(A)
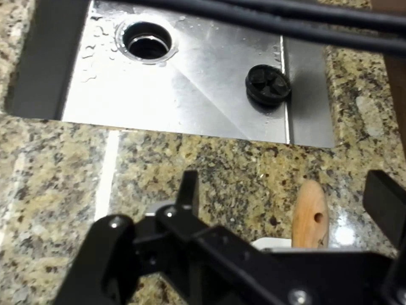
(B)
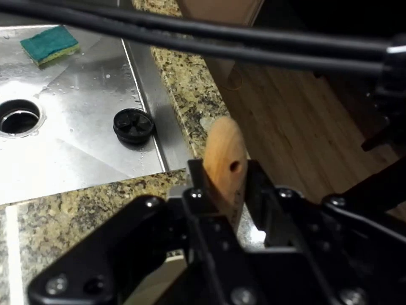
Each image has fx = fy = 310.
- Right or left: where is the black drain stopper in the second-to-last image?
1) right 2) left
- 1
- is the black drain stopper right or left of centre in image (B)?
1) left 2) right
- 1
